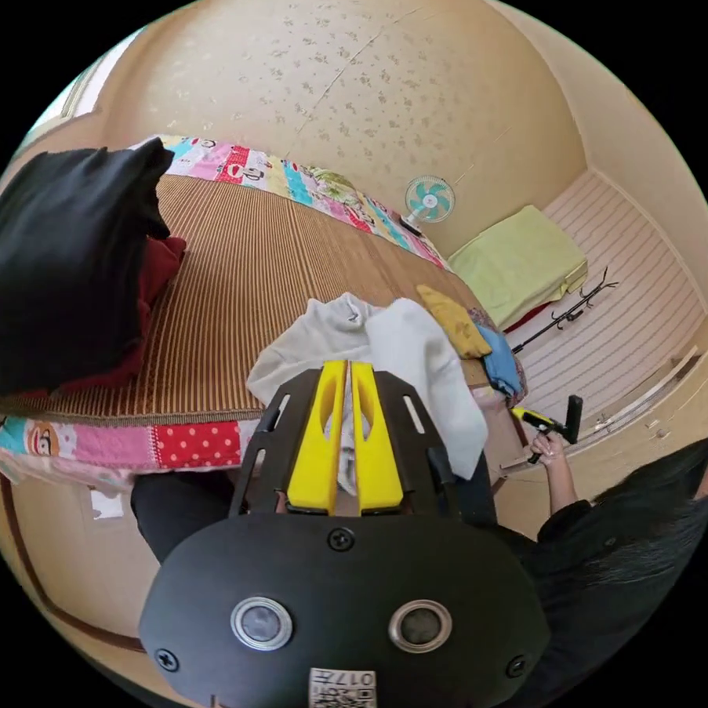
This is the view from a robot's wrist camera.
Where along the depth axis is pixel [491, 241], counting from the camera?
2356 mm.
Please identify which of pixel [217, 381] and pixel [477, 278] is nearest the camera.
Pixel [217, 381].
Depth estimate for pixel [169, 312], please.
337 mm.
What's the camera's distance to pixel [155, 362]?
279 mm.
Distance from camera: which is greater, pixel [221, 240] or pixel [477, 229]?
Pixel [477, 229].
